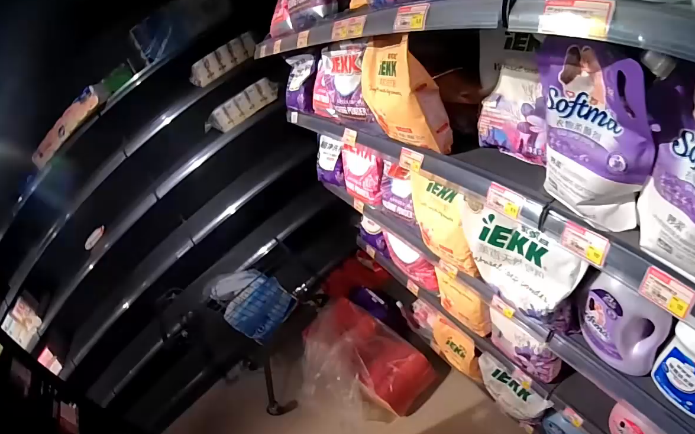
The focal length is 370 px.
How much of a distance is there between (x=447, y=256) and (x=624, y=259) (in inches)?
20.24

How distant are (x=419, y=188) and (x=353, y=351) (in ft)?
3.347

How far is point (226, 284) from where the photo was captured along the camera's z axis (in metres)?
1.815

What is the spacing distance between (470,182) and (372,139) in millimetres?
340

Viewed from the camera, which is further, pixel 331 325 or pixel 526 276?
pixel 331 325

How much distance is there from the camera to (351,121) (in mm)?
920

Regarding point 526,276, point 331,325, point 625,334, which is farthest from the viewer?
point 331,325

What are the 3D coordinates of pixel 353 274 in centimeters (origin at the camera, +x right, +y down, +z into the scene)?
(3.5, 35.5, 224.8)

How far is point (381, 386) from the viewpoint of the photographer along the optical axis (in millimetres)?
1517

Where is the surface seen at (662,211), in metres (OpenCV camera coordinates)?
(0.329, -0.023, 0.282)

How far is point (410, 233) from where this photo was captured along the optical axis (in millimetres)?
1037

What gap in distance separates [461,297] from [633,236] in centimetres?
74.3

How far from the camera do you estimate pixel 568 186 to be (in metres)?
0.404

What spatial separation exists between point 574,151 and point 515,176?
0.529 ft

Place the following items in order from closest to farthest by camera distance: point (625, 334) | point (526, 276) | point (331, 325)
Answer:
point (625, 334), point (526, 276), point (331, 325)

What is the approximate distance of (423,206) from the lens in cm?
87.6

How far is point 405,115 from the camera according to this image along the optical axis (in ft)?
2.064

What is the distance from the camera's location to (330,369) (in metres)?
1.595

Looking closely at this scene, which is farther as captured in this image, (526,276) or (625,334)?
(526,276)

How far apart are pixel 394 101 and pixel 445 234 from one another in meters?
0.344

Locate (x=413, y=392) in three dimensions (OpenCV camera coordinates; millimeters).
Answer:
(286, 800, 1514)

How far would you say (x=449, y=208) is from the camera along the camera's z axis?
79.2 cm
